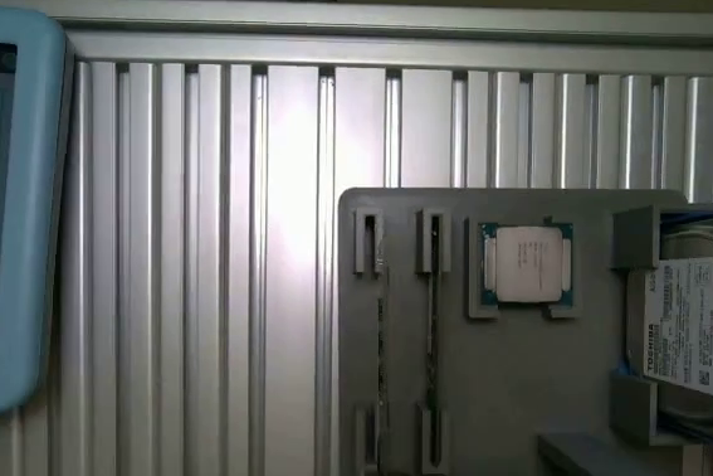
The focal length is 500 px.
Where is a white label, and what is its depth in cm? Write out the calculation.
Position in the image: (697, 297)
Edge pixels: (696, 258), (696, 389)
Apparent size = 389 - 258 = 131 px
Real size: about 6.1 cm
Distance from the camera = focal length * real size / apparent size = 500 * 6.1 / 131 = 23.3 cm
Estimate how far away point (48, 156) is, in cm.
25.7
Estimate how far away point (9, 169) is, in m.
0.253
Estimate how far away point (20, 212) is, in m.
0.253
